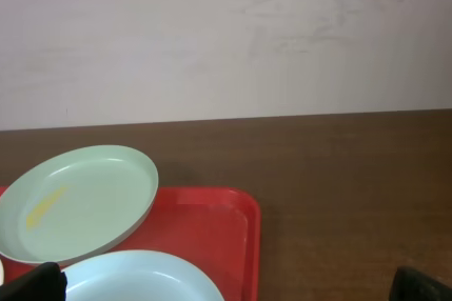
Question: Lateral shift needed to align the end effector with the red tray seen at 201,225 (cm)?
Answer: Left: 2.8 cm

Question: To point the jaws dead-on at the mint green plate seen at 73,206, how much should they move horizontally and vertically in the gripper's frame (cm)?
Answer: Left: 18.2 cm; down: 15.0 cm

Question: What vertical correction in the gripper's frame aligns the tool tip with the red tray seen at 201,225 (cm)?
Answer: Down: 15.2 cm

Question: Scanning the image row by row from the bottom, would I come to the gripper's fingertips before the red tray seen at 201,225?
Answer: Yes

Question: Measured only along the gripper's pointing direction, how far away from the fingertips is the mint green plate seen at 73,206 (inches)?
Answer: 10.6 in

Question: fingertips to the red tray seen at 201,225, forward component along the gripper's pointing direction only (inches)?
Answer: 9.3 in

